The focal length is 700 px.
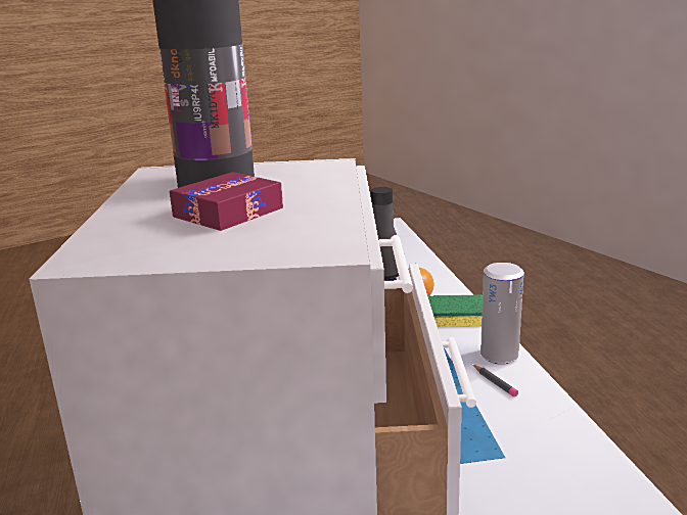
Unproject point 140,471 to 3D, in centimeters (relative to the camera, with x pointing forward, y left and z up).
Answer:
(64.2, 18.5, -19.6)

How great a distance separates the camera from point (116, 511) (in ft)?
2.162

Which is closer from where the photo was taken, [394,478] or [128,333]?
[128,333]

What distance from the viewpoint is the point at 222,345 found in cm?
59.5

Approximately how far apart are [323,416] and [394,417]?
0.778 ft

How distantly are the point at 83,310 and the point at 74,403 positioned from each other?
9.2 centimetres

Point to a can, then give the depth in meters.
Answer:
[501, 313], 0.928 meters

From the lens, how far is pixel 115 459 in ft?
2.089

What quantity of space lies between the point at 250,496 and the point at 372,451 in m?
0.123

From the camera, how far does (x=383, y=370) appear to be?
61.6 cm

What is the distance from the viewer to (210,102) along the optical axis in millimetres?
734

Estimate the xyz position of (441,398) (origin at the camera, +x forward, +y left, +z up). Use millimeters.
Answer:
(680, -96, -137)

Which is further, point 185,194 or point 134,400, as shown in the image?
point 185,194

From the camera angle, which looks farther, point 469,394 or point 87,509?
point 469,394

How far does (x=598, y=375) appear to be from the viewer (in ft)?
8.216

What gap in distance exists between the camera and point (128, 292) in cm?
57.5

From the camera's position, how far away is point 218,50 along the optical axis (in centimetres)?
71.9

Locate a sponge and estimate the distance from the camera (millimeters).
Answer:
(456, 310), 1064 millimeters

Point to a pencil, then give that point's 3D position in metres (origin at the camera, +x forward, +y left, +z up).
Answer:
[497,380], at (0.907, -0.201, -0.161)

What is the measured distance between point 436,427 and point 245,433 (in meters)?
0.174

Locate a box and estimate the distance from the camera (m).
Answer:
[226,200], 0.658 m
